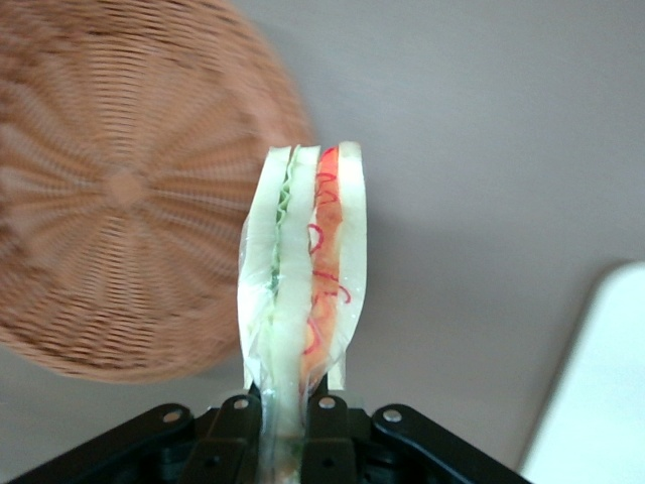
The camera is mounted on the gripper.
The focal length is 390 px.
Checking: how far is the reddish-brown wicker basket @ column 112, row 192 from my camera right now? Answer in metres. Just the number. 0.299
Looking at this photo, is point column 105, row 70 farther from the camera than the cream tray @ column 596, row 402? no
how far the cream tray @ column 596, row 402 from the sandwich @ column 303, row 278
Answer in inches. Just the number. 13.4
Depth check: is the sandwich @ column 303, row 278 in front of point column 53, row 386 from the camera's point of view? yes
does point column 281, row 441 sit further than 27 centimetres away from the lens no
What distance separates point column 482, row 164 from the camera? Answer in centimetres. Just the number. 29.8
